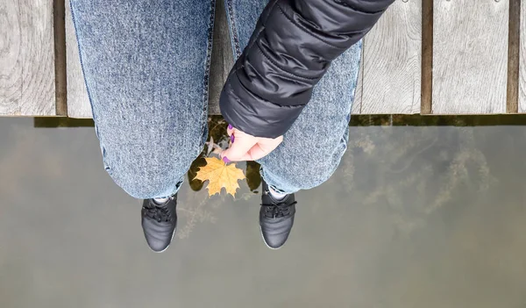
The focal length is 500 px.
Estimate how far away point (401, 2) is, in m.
1.20
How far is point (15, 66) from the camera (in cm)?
119.1
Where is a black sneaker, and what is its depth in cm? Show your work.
Pixel: (276, 218)
Endpoints: (264, 181), (275, 248)
Span in pixels = sqrt((275 - 264)^2 + (248 - 181)^2) = 68 px
Physical span ≈ 18.5 cm
Distance = focal length * physical span / span in pixels = 500 * 18.5 / 68 = 136.0 cm
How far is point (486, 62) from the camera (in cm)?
120.7
